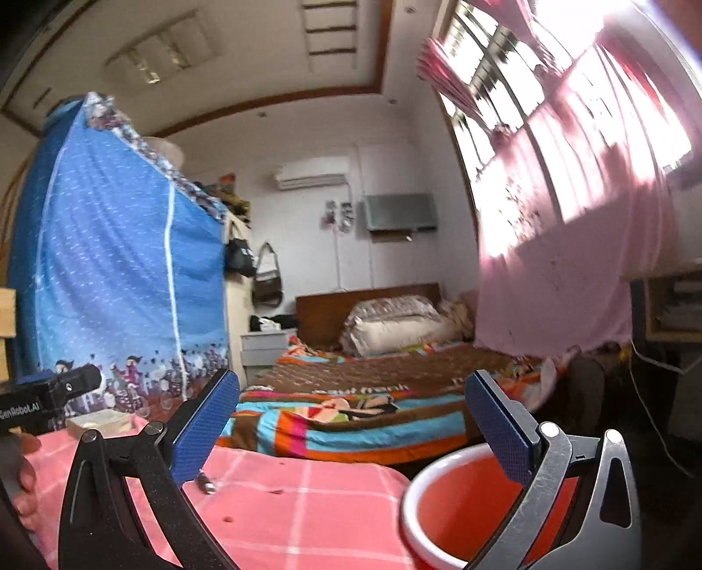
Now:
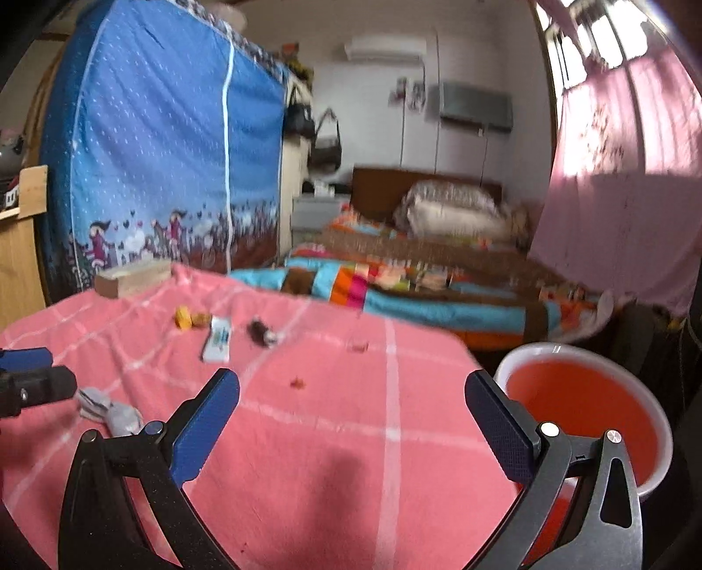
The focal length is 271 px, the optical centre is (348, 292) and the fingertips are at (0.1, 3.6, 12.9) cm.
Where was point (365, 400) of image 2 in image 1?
[276, 529]
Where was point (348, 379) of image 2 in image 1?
[265, 515]
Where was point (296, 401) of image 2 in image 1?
[226, 530]
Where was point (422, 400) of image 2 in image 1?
[322, 527]
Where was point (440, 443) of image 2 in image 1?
[333, 554]
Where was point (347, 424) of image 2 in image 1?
[261, 545]
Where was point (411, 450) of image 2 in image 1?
[306, 560]
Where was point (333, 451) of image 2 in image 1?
[250, 560]
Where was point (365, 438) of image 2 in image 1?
[273, 553]
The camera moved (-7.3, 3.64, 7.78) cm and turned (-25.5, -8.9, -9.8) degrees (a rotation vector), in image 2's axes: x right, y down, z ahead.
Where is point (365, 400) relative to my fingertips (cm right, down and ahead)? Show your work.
In image 1: (276, 529)
Lens distortion: too large to triangulate
Depth by eye ≈ 17.6 cm
Right of the camera ≈ 1.2 cm
Down from the camera ≈ 7.5 cm
Offset = (right, down, depth) - fingertips = (1.2, 7.5, 17.6) - (0.1, 3.6, 12.9) = (1.1, 3.9, 4.7) cm
Between the fingers? no
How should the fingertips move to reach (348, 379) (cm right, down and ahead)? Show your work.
In image 1: (265, 515)
Lens distortion: too large to triangulate
Depth by eye ≈ 19.8 cm
Right of the camera ≈ 0.0 cm
Down from the camera ≈ 6.6 cm
Offset = (right, down, depth) - fingertips = (0.0, 6.6, 19.8) - (0.1, 3.6, 12.9) = (-0.1, 3.0, 6.9) cm
Between the fingers? no
